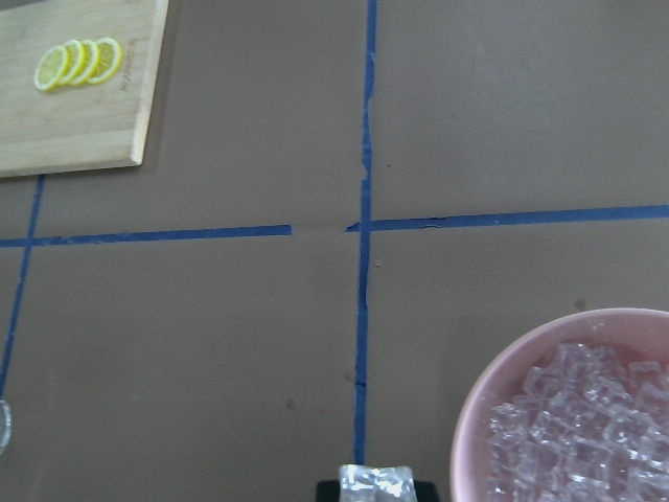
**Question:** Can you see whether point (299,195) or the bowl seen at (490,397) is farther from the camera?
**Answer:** Point (299,195).

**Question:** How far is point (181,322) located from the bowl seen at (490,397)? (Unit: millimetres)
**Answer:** 297 millimetres.

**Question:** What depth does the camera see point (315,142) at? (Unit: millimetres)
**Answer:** 482 millimetres.

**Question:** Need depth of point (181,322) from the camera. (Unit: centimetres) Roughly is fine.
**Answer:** 47 centimetres.

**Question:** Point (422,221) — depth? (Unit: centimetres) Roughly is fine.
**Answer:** 43 centimetres.

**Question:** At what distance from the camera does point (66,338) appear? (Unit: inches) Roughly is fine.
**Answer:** 20 inches.

